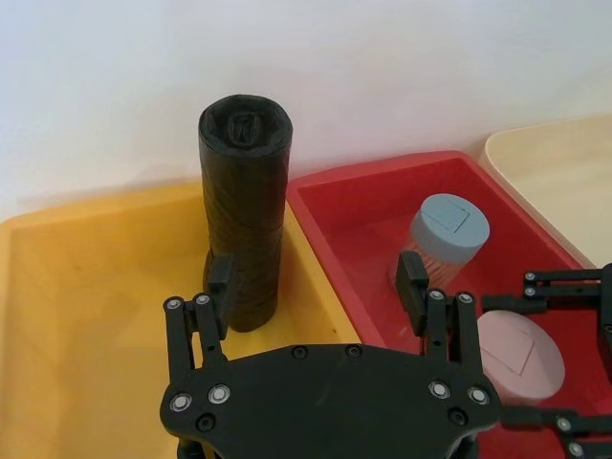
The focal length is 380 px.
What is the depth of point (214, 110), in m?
0.178
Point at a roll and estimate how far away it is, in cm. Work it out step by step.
Pixel: (245, 211)
Edge pixels: (206, 213), (283, 213)
Apparent size = 283 − 206 = 77 px
Actual size ≈ 4.1 cm
Distance = focal length × actual size ÷ apparent size = 380 × 4.1 ÷ 77 = 20.2 cm
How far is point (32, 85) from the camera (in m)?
0.181
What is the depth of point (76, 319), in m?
0.260
